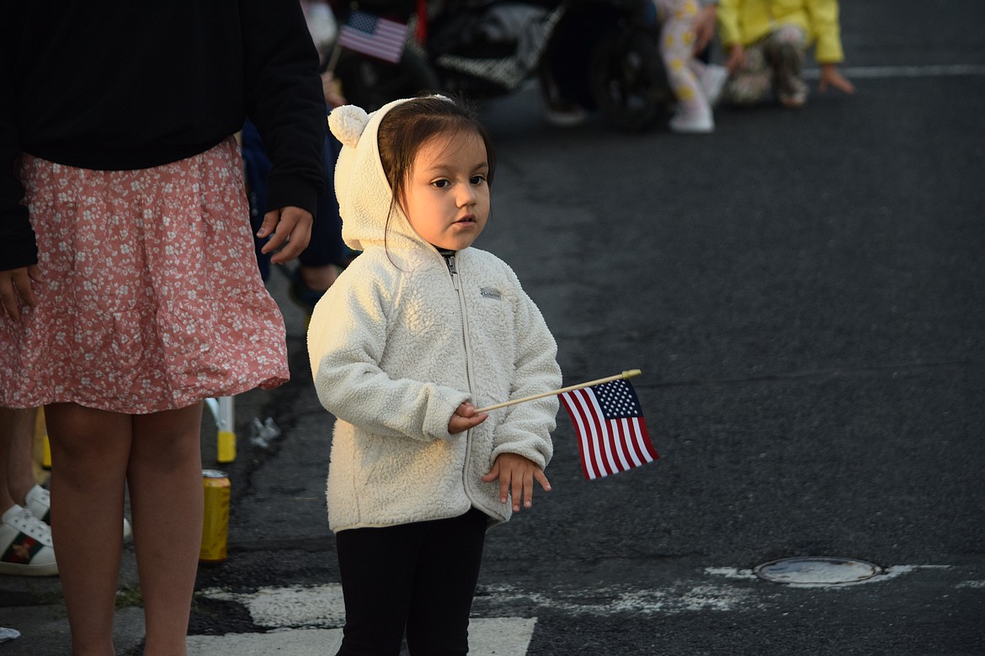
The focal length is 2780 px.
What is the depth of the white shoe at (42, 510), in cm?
787.1
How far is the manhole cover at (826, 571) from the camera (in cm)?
746.5
